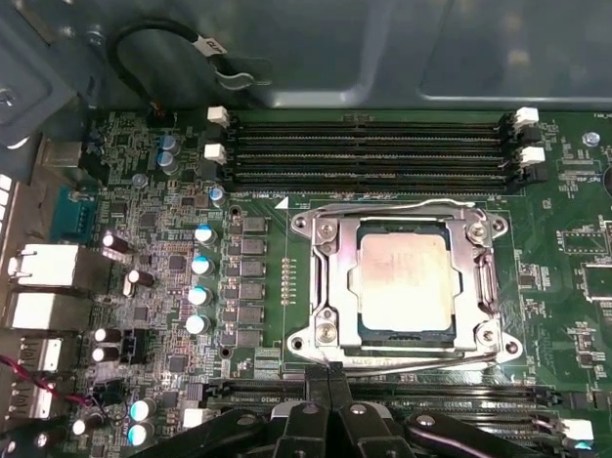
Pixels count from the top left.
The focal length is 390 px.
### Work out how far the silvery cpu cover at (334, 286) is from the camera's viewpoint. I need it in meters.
0.173 m

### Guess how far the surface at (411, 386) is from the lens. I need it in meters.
0.165 m

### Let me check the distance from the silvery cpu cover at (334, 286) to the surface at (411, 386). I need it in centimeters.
5.3 cm

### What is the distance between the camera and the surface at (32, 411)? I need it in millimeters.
152 mm

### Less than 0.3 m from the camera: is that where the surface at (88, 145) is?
yes

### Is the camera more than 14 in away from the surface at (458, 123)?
no

